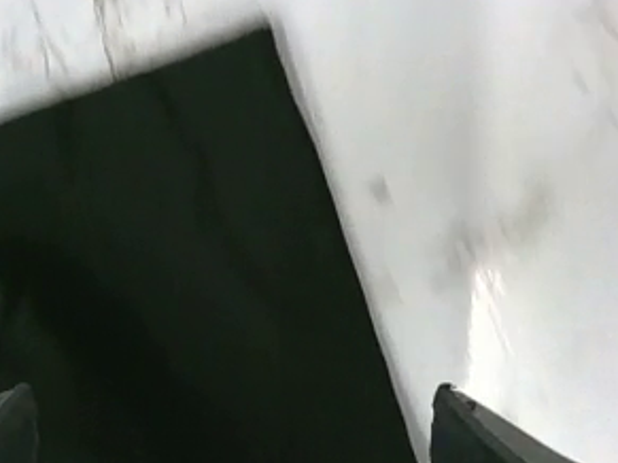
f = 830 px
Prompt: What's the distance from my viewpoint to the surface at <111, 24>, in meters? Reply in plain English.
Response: Measured from the camera, the surface at <111, 24> is 0.233 m away.

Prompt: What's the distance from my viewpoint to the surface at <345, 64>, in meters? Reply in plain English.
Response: Measured from the camera, the surface at <345, 64> is 0.230 m away.

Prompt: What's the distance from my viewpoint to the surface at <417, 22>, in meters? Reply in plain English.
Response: Measured from the camera, the surface at <417, 22> is 0.228 m away.

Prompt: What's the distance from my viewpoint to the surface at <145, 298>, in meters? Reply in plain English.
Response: Measured from the camera, the surface at <145, 298> is 0.235 m away.

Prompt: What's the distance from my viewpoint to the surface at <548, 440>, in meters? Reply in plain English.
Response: Measured from the camera, the surface at <548, 440> is 0.234 m away.

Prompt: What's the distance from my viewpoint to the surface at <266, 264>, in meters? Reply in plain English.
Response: Measured from the camera, the surface at <266, 264> is 0.233 m away.

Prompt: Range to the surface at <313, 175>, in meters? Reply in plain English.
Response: The depth of the surface at <313, 175> is 0.232 m.

